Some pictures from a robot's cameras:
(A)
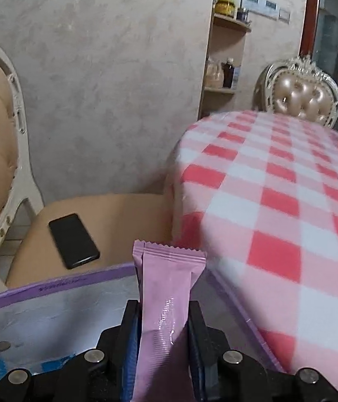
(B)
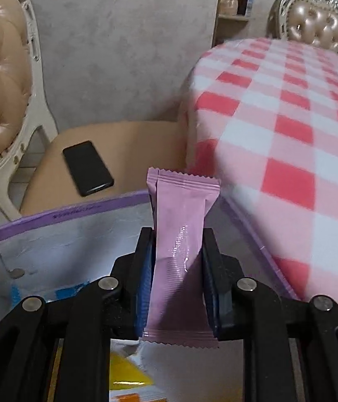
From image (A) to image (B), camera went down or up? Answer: down
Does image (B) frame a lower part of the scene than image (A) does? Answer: yes
